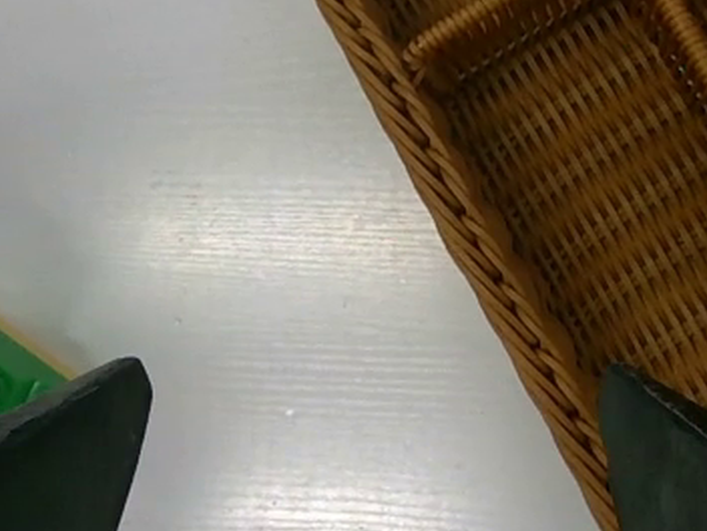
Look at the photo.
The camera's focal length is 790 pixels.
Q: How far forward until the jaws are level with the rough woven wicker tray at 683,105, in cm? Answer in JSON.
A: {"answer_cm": 17.3}
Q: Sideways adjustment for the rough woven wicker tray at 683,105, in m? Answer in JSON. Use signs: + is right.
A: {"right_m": 0.117}
